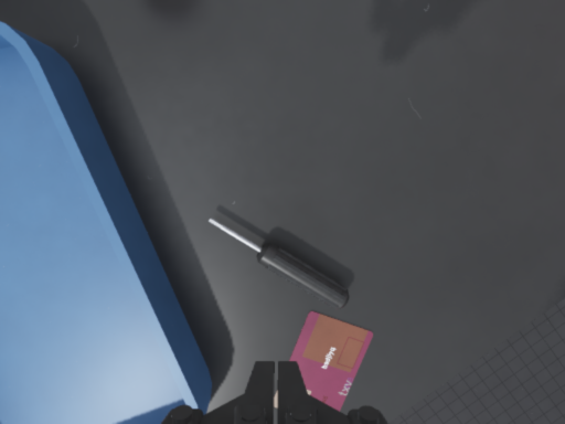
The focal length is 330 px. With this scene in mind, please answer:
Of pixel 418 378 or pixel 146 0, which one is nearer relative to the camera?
pixel 146 0

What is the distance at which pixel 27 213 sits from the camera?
0.776 feet

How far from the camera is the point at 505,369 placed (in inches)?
44.06

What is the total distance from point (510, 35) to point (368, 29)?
0.327 ft

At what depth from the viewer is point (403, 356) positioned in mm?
264

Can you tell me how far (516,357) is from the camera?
1114 millimetres

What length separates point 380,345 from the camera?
0.860 feet

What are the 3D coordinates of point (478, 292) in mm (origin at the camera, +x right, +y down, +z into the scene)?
(152, 62, 258)

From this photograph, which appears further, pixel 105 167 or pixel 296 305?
pixel 296 305

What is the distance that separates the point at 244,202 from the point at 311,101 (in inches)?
3.40

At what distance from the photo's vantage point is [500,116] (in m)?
0.239

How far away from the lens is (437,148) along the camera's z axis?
0.790 ft

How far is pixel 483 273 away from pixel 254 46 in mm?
238

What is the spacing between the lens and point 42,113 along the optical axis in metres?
0.227

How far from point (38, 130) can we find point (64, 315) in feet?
0.440

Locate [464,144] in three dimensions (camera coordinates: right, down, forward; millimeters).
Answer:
(131, -49, 241)
